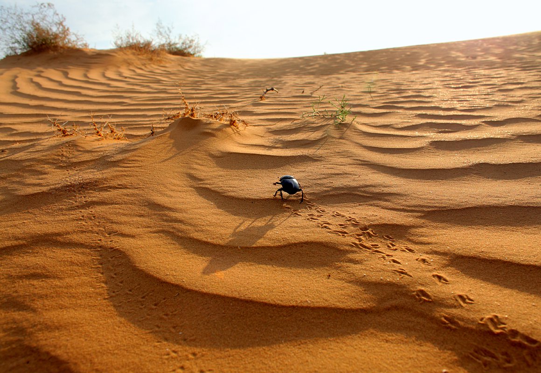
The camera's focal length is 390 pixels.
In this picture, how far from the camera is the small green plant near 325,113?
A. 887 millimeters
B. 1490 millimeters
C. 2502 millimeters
A.
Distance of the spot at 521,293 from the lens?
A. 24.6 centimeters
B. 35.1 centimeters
B.
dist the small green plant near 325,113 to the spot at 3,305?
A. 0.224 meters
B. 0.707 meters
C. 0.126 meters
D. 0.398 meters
B.
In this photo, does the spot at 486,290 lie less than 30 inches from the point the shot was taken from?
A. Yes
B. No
A.
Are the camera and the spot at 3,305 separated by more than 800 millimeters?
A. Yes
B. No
B.
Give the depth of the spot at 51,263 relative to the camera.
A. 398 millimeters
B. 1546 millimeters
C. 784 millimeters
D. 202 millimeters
A.
